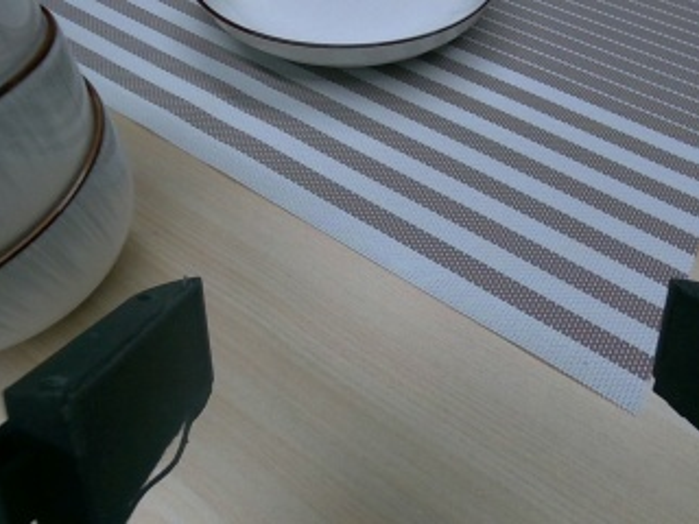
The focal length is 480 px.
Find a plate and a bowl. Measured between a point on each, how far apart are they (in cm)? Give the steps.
Plate: pixel (309, 29), depth ≈ 27.6 cm
Bowl: pixel (7, 302), depth ≈ 14.3 cm
Offset across the image ≈ 16.3 cm
Depth offset = 27.6 − 14.3 = 13.3 cm
Distance = √(offset across the image² + depth offset²) = √(16.3² + 13.3²) = 21.0 cm
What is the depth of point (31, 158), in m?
0.13
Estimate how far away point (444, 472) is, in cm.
16.0
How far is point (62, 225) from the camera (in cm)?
14.4
